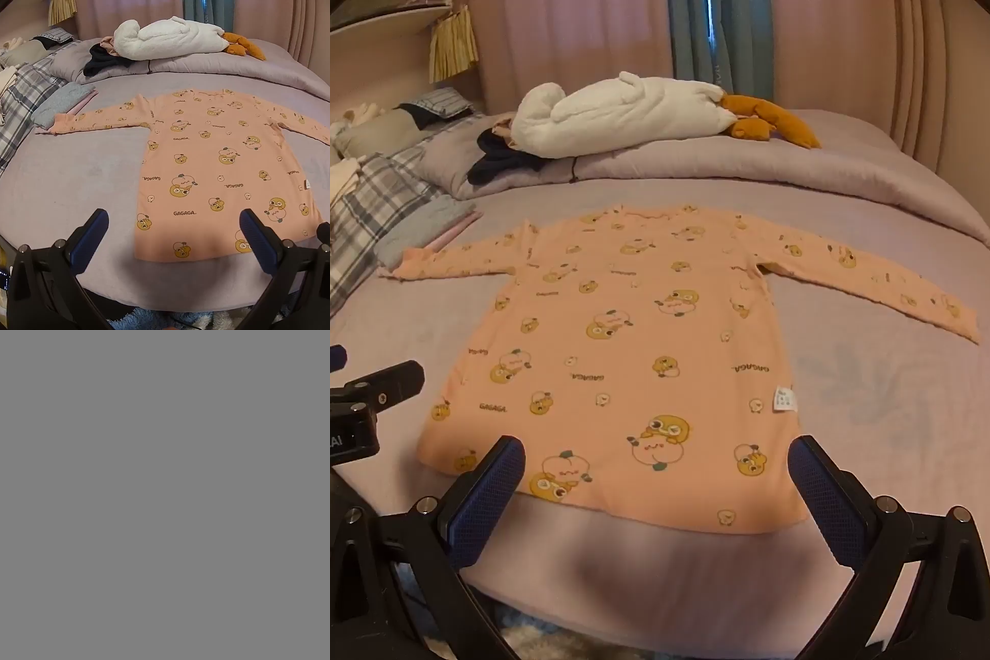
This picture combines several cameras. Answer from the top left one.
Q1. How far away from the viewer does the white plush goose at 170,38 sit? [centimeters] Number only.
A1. 46.9

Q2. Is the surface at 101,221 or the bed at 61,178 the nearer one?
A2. surface at 101,221

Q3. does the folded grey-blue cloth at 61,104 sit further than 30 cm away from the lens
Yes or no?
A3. yes

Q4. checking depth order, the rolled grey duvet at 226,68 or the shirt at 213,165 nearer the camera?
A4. shirt

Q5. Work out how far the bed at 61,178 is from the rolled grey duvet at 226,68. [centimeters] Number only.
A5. 69.0

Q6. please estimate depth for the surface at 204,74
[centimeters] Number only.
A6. 56.4

